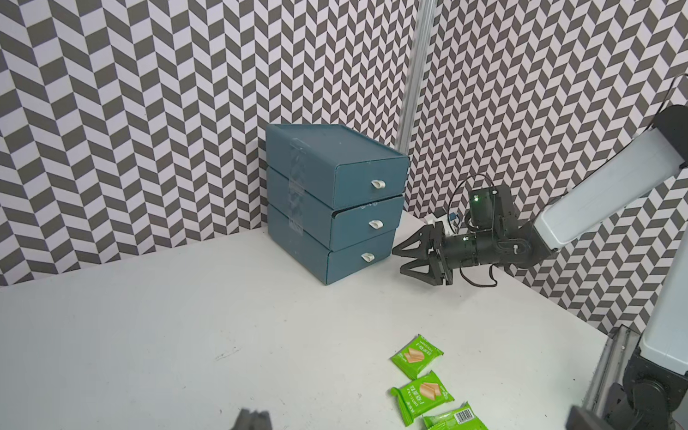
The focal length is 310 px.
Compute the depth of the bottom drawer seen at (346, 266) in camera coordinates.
approx. 61.7 centimeters
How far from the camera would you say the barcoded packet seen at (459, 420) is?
approx. 37.9 centimeters
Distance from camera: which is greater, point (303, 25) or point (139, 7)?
point (303, 25)
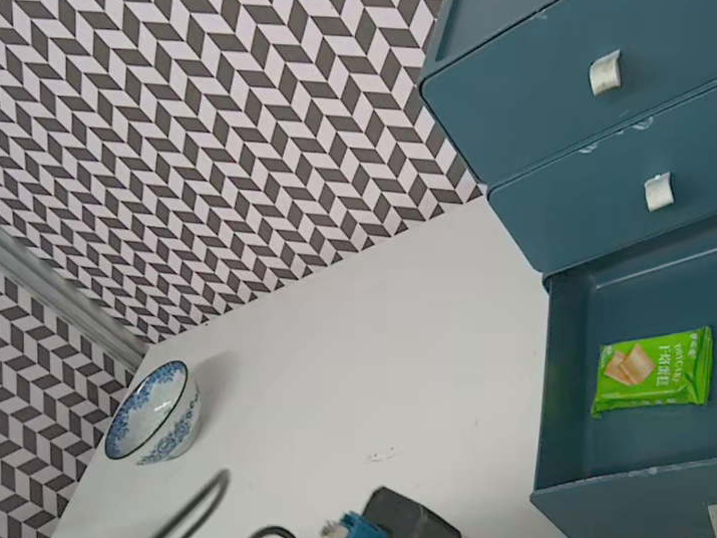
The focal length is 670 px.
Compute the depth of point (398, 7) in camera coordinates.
approx. 60.3 centimeters
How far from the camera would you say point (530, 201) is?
approx. 39.7 centimeters
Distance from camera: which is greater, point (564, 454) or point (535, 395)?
point (535, 395)
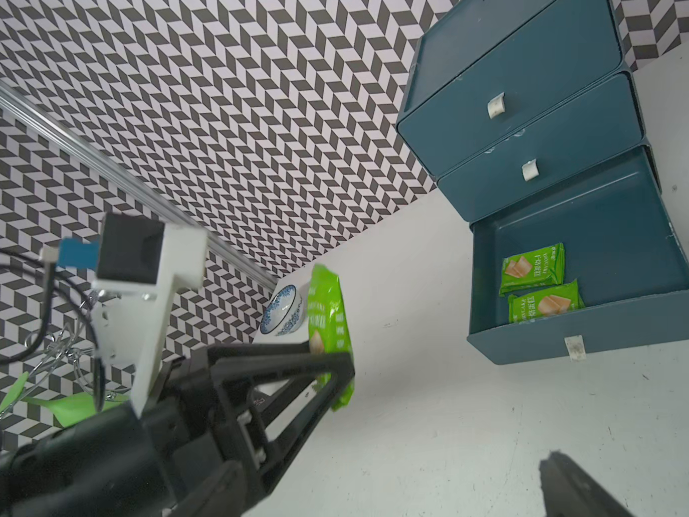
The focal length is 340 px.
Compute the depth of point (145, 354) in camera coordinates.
approx. 15.7 centimeters
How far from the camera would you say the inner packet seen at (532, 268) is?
approx. 36.6 centimeters
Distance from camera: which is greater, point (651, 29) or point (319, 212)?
point (319, 212)
